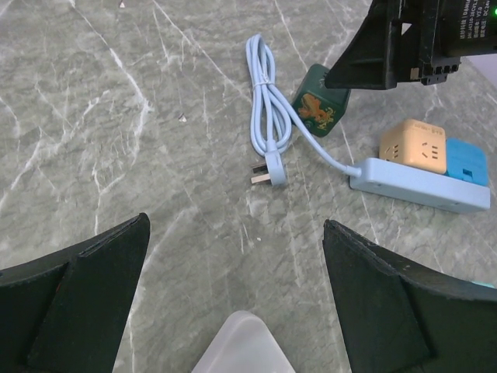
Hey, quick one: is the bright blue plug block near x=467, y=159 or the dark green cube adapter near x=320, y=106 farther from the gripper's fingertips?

the bright blue plug block

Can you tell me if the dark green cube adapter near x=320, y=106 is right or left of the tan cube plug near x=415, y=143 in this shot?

left

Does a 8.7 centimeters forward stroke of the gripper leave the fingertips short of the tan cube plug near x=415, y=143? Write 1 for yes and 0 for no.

1

